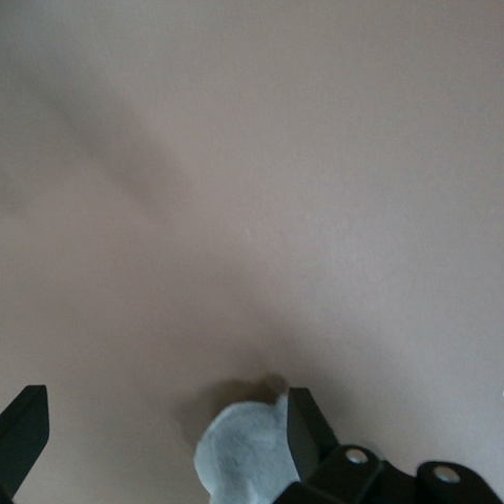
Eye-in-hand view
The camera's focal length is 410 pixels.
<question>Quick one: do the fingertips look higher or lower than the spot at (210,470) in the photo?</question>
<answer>higher</answer>
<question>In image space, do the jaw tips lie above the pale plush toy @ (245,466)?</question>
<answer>yes</answer>
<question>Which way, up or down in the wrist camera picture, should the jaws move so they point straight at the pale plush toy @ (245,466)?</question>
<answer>down</answer>
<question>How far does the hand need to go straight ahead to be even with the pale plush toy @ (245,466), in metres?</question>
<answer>0.112</answer>
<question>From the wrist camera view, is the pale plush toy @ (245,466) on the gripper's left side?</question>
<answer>no</answer>
